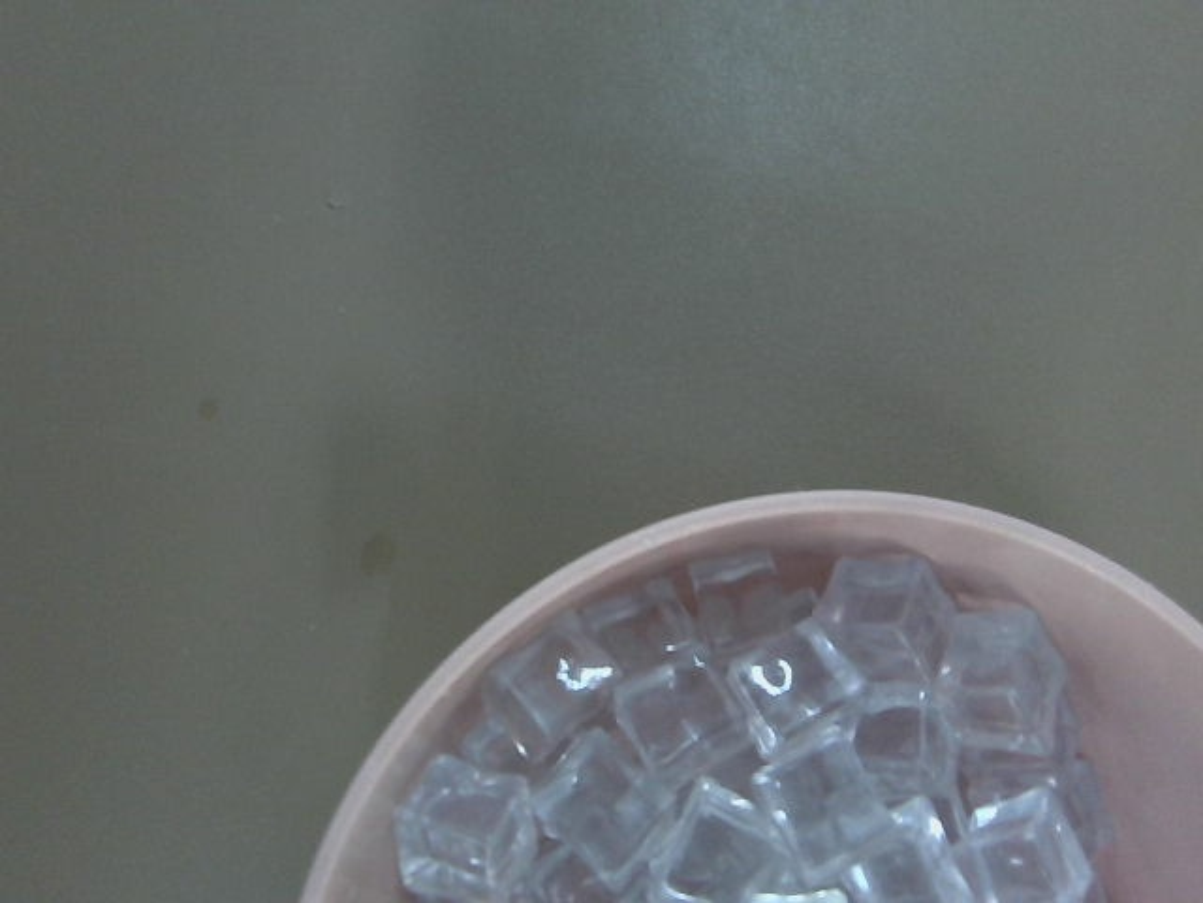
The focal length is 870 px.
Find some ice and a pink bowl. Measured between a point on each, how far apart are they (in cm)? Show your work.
Ice: pixel (465, 826), depth ≈ 18.8 cm
Pink bowl: pixel (1130, 644), depth ≈ 17.3 cm
Gap in the image plane ≈ 14.1 cm
Depth gap = 18.8 - 17.3 = 1.5 cm
Total distance = √(gap in the image plane² + depth gap²) = √(14.1² + 1.5²) = 14.2 cm
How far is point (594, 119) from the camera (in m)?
0.263
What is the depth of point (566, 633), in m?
0.196
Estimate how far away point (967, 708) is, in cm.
19.7
